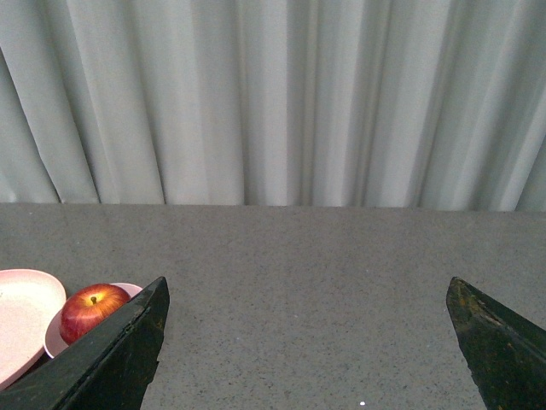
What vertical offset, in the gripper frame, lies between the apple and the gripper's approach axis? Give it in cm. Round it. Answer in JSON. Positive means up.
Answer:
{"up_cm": -21}
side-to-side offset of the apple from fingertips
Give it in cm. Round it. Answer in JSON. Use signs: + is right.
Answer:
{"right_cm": -21}
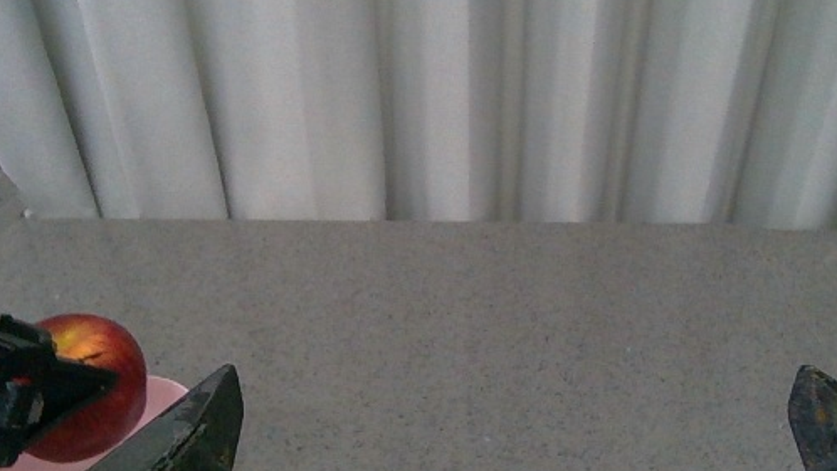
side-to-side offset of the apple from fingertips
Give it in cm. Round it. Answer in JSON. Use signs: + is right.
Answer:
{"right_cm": -20}
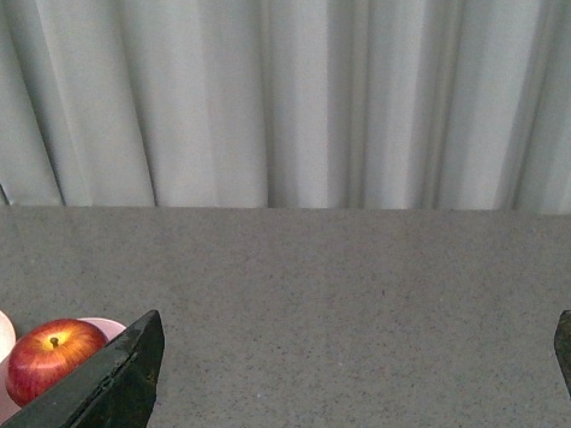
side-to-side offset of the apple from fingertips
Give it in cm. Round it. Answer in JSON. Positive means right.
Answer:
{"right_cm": -20}
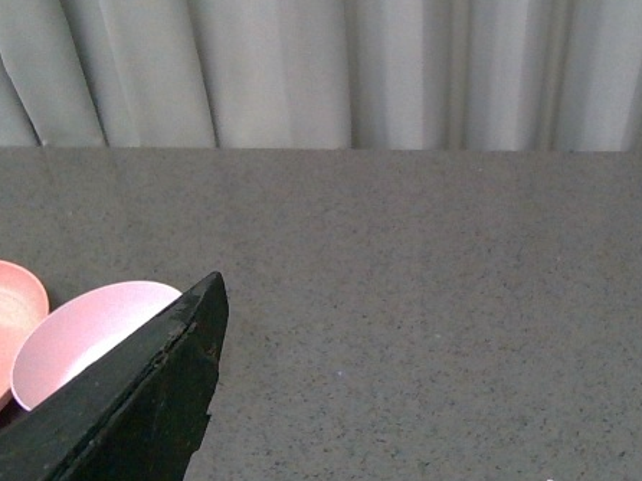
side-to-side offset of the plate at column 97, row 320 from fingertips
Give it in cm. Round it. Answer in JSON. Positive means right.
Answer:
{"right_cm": -25}
